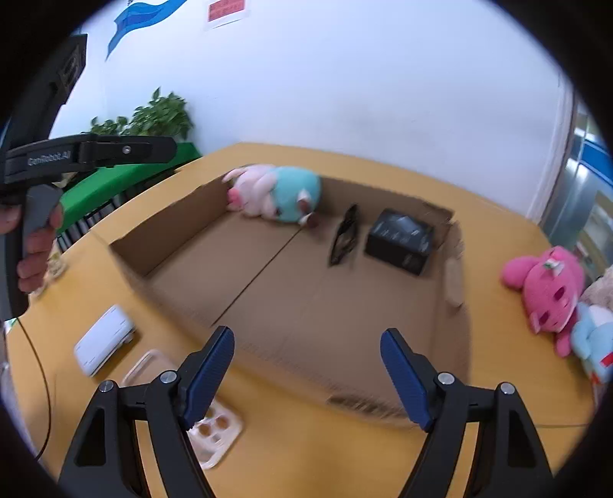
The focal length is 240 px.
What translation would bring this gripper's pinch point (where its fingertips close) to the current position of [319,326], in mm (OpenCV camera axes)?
(16, 40, 135)

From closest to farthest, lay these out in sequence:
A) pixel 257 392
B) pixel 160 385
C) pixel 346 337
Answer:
1. pixel 160 385
2. pixel 257 392
3. pixel 346 337

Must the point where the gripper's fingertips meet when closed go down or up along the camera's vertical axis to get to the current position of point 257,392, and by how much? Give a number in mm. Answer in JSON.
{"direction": "down", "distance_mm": 97}

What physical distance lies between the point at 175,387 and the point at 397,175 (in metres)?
0.759

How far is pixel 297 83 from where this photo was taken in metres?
0.702

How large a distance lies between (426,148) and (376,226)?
1.845ft

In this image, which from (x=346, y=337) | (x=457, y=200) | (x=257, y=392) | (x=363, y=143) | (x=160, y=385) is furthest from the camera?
(x=363, y=143)

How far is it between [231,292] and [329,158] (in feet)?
2.066

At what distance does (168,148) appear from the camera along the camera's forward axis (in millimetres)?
132

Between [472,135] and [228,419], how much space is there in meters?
0.928

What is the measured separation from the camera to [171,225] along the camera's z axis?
345 mm

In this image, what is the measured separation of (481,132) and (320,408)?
0.868 m

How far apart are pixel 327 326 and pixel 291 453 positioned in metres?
0.150

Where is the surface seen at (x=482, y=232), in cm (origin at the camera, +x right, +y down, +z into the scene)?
(43.3, -6.9, 44.4)

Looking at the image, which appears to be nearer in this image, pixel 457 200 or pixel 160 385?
pixel 160 385

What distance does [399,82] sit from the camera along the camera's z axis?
55.4 cm

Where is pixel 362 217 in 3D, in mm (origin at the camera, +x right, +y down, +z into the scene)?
(109, -82, 426)

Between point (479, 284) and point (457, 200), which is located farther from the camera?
point (457, 200)

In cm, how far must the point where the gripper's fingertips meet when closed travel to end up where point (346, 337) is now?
14.3

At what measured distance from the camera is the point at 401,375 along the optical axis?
85 millimetres

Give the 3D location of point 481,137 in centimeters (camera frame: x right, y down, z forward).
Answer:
(58.9, -41.2, 52.7)

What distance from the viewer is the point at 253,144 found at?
902 mm

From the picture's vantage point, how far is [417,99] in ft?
1.849

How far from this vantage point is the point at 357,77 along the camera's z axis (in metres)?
0.604

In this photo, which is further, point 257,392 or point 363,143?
point 363,143

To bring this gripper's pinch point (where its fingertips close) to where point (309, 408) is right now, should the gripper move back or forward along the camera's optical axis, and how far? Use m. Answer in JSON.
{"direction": "forward", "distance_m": 0.067}

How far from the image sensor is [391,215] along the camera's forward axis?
1.207ft
